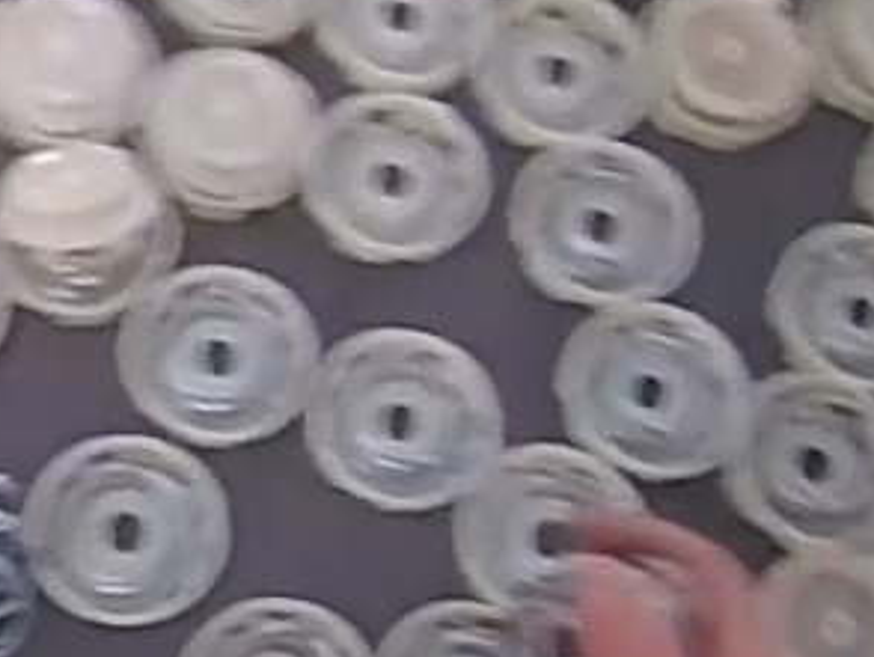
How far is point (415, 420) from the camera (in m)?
0.572
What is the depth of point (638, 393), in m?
0.568
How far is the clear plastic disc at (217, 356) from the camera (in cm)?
57.7
